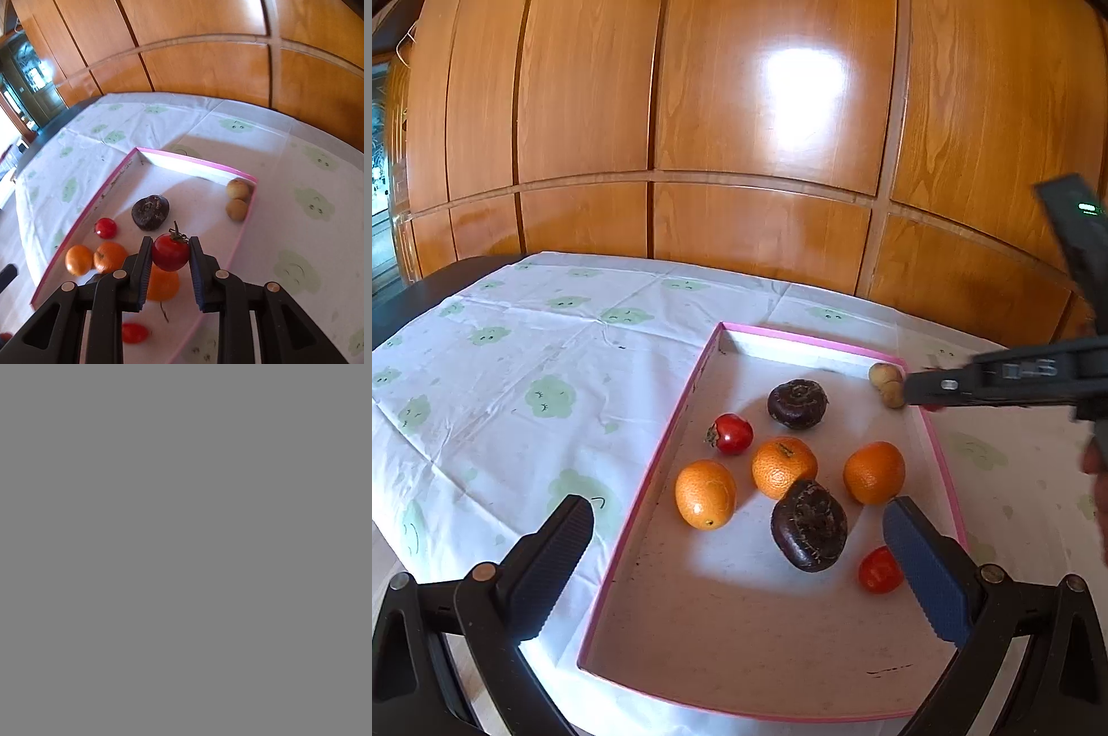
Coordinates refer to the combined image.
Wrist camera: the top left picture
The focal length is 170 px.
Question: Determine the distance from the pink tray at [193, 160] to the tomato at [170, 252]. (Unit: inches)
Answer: About 5.5 in.

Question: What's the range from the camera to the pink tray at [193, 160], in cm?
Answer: About 22.0 cm.

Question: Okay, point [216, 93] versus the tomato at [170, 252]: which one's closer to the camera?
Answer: The tomato at [170, 252].

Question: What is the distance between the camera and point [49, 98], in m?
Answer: About 2.824 m.

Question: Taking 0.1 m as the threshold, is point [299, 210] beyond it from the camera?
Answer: Yes.

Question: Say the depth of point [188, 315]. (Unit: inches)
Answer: About 5.2 in.

